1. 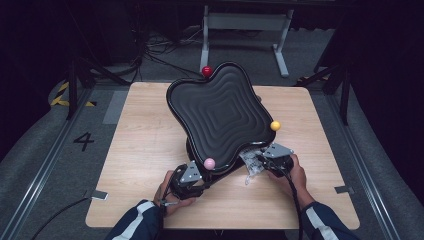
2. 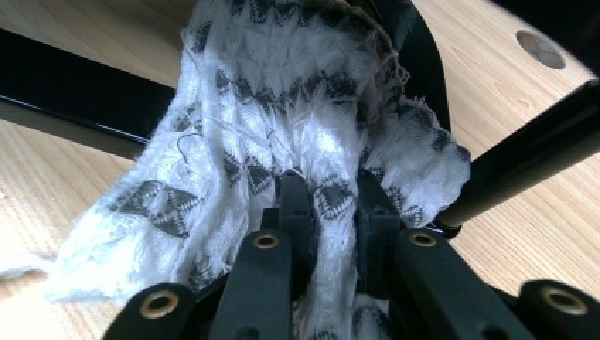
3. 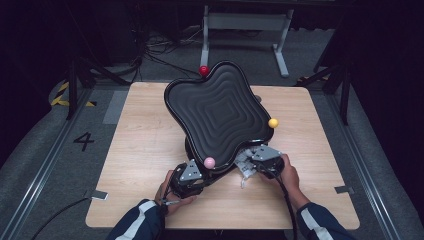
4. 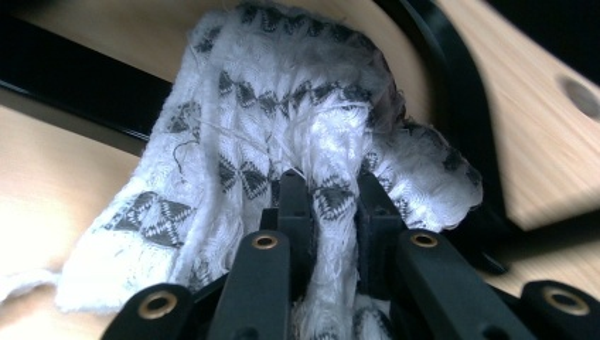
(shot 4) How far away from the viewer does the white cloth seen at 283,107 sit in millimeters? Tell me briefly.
98 mm from the camera.
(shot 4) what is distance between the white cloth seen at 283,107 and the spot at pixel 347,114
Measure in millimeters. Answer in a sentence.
It's about 21 mm.
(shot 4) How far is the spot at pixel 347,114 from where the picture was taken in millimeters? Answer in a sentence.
The spot at pixel 347,114 sits about 93 mm away.
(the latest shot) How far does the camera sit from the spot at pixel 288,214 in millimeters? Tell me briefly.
Around 76 mm.
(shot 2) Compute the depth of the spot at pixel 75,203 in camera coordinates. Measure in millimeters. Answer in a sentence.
It's about 97 mm away.
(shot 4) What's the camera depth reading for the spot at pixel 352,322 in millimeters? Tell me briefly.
75 mm or so.
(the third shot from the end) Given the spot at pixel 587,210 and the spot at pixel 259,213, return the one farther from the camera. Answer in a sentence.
The spot at pixel 587,210 is deeper.
